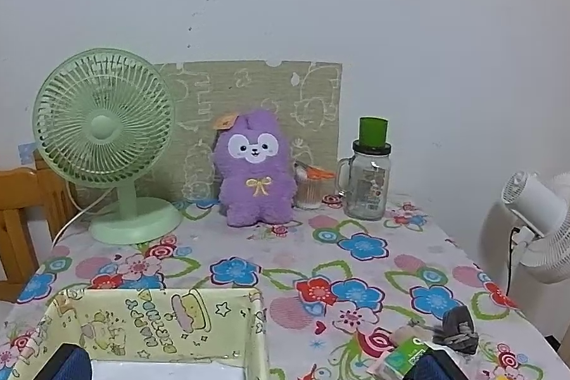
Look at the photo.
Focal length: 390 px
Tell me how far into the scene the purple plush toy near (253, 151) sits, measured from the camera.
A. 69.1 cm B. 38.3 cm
A
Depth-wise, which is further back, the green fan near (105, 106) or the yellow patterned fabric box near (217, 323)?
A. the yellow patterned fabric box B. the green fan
B
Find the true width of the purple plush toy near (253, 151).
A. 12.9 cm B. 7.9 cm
A
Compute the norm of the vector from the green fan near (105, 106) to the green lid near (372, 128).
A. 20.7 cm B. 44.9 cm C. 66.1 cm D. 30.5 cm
B
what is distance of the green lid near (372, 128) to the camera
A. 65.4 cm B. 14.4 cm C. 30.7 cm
A
